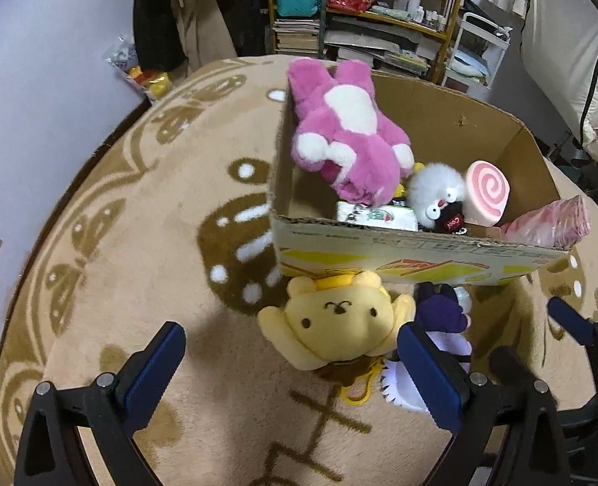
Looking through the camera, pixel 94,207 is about 265 mm away.
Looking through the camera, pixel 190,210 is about 244 mm away.
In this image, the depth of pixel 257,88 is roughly 349 mm.
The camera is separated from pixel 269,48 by 861 mm.
